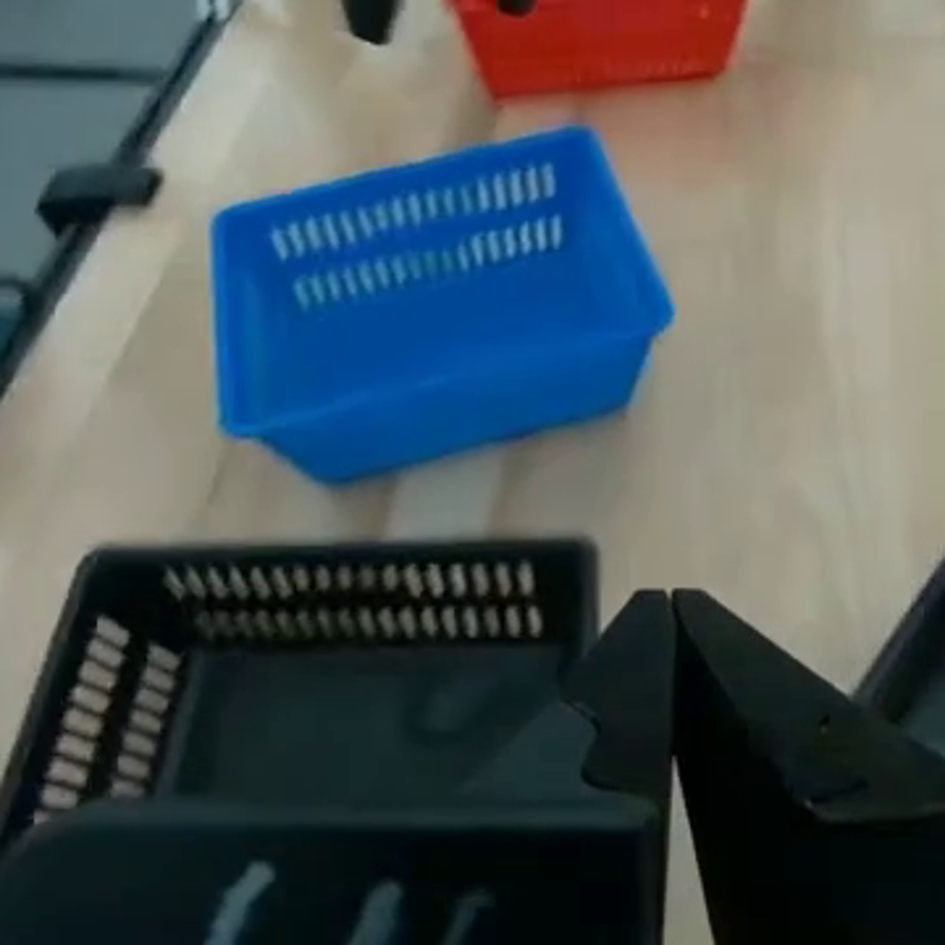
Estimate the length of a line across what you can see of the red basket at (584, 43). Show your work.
True span: about 12.7 cm
Edges: (473, 48), (731, 48)
Apparent span = 731 - 473 = 258 px
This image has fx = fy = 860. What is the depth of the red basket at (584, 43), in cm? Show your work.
Depth = focal length * true span / apparent span = 860 * 12.7 / 258 = 42.3 cm
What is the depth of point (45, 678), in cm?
23.2
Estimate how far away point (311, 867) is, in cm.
3.5
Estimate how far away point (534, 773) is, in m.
0.060
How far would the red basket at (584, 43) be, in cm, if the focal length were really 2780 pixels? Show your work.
Depth = focal length * true span / apparent span = 2780 * 12.7 / 258 = 136.8 cm
